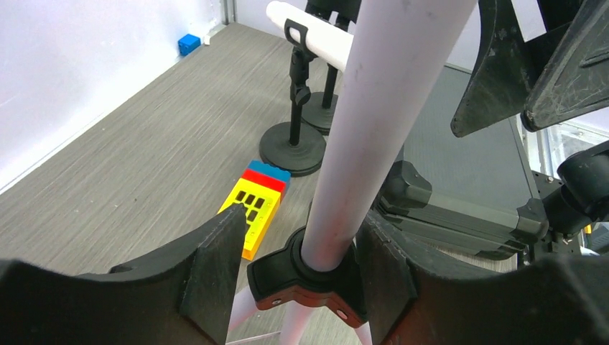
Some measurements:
From the camera's view, which way would the yellow block seen at column 258, row 198 have to be slid to move it toward the gripper, left or right?

right

If the gripper needs to reach the yellow block seen at column 258, row 198, does it go right or left from the camera's viewpoint?

left

